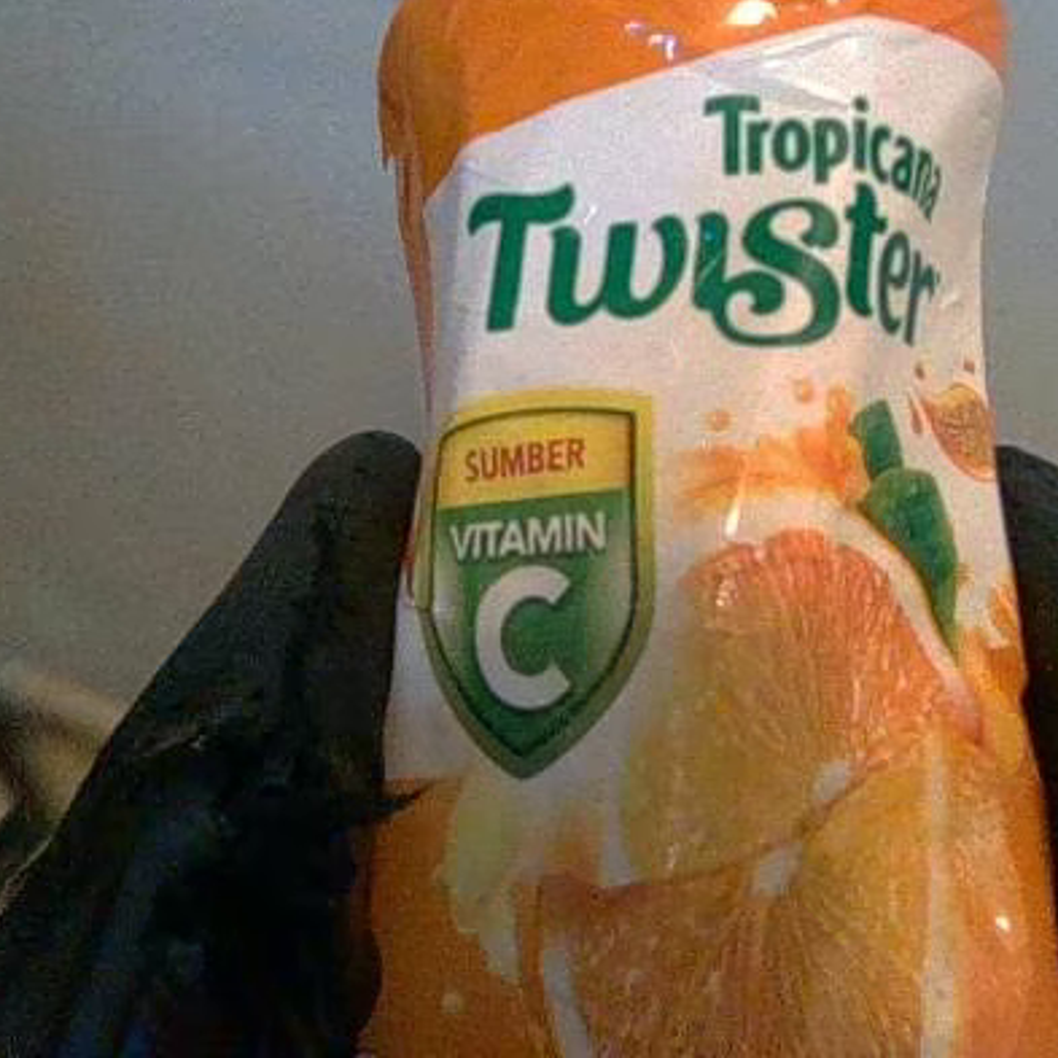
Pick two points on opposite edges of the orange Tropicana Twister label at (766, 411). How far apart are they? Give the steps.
Actual size ≈ 4.1 cm
Edge pixels: (429, 411), (992, 411)
Size in the image = 992 − 429 = 563 px
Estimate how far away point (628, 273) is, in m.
0.07
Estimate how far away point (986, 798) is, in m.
0.07
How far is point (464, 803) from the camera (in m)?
0.07
